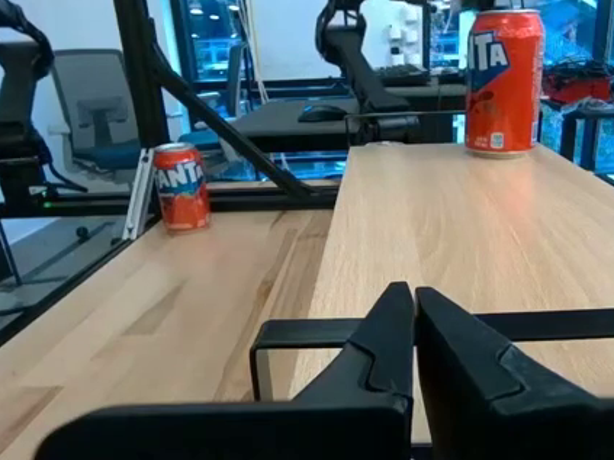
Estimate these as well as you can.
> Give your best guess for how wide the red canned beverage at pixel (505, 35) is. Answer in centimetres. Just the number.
6.2
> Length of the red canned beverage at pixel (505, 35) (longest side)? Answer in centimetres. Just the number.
12.0
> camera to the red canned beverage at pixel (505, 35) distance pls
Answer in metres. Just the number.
0.383
